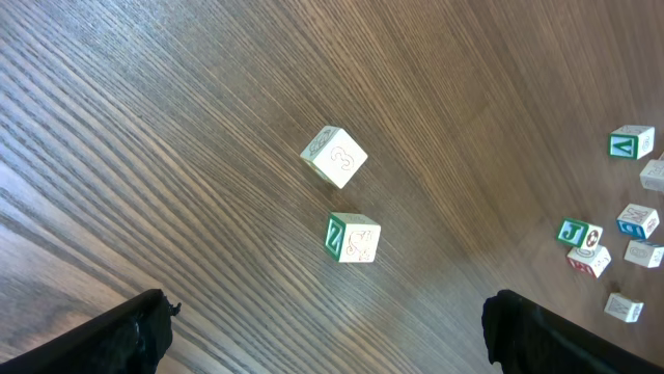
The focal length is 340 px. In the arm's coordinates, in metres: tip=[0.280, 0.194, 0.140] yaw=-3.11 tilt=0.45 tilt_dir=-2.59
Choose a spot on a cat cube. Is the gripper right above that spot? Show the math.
Cat cube: at (333, 154)
Spot straight below the gripper: (244, 187)
Gap right in the picture ~ 0.054 m
Gap up in the picture ~ 0.024 m
Picture right, in the arm's axes = (cos(yaw), sin(yaw)) = (cos(-3.11), sin(-3.11)) = (-1.000, -0.032)
Picture up, in the arm's axes = (-sin(yaw), cos(yaw)) = (0.032, -1.000)
Move = gap right * picture right + gap up * picture up = 0.054 * (-1.000, -0.032) + 0.024 * (0.032, -1.000) = (-0.053, -0.026) m
New position = tip + move = (0.280, 0.194) + (-0.053, -0.026) = (0.227, 0.168) m
Distance to move = sqrt((-0.053)**2 + (-0.026)**2) = 0.059 m
Lined up (within 0.02 m)? 0.059 >= 0.02, so no
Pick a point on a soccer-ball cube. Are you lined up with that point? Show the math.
Soccer-ball cube: at (633, 138)
Spot straight below the gripper: (244, 187)
Gap right in the picture ~ 0.425 m
Gap up in the picture ~ 0.026 m
Picture right, in the arm's axes = (cos(yaw), sin(yaw)) = (cos(-3.11), sin(-3.11)) = (-1.000, -0.032)
Picture up, in the arm's axes = (-sin(yaw), cos(yaw)) = (0.032, -1.000)
Move = gap right * picture right + gap up * picture up = 0.425 * (-1.000, -0.032) + 0.026 * (0.032, -1.000) = (-0.424, -0.040) m
New position = tip + move = (0.280, 0.194) + (-0.424, -0.040) = (-0.144, 0.154) m
Distance to move = sqrt((-0.424)**2 + (-0.040)**2) = 0.426 m
Lined up (within 0.02 m)? 0.426 >= 0.02, so no
